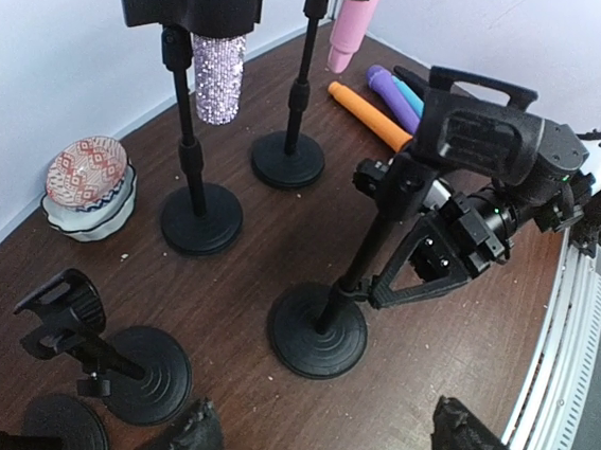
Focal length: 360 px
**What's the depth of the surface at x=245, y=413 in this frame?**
34 cm

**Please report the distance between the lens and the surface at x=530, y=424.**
35 cm

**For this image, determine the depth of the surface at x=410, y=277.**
46 cm

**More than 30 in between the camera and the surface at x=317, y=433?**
no

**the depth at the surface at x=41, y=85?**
37 cm

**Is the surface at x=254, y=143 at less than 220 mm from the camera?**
no

